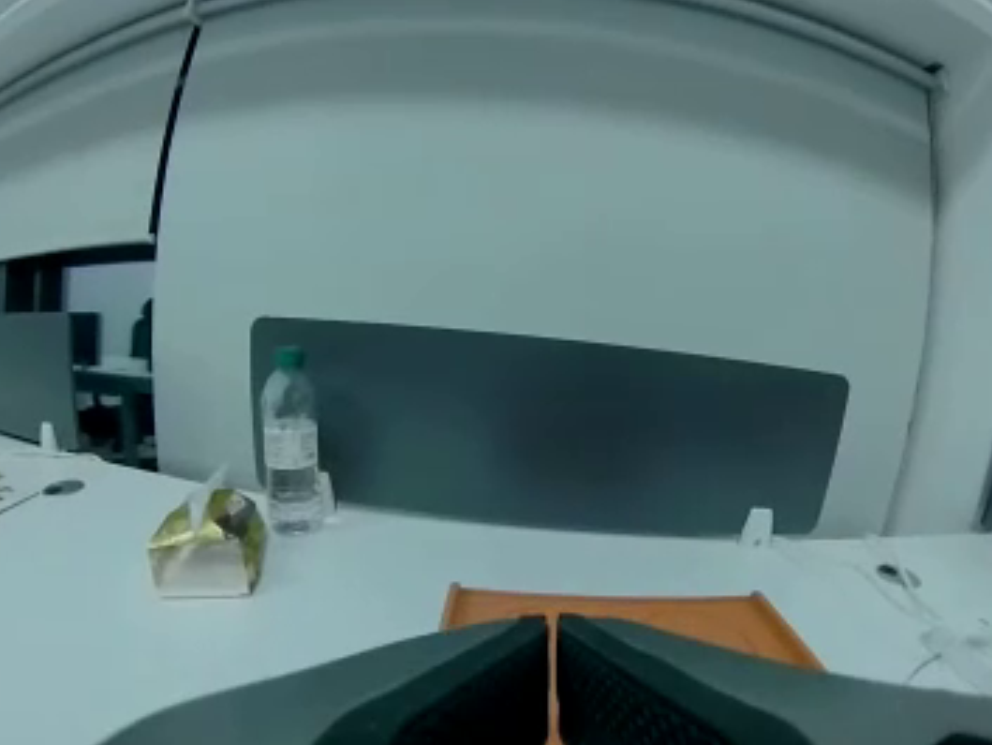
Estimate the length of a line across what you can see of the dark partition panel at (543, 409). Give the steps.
Actual size ≈ 25.4 cm
Edge pixels: (532, 526), (550, 339)
Apparent size = √((550 - 532)² + (526 - 339)²) = 188 px
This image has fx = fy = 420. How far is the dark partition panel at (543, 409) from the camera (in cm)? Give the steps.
Depth = focal length · actual size / apparent size = 420 · 25.4 / 188 = 56.7 cm
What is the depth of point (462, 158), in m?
0.73
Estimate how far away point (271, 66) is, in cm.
68.6
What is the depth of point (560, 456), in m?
0.55
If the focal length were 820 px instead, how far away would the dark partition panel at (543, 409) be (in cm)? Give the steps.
Depth = focal length · actual size / apparent size = 820 · 25.4 / 188 = 110.8 cm
